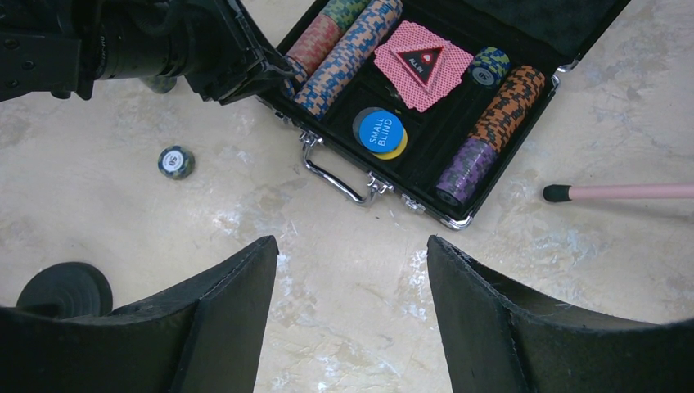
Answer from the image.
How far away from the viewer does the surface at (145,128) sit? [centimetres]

45.8

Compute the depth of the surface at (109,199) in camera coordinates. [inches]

17.4

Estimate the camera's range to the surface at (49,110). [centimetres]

47.5

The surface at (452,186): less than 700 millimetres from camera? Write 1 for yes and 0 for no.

1

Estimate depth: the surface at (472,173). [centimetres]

36.4

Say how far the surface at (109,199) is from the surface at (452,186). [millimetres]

416

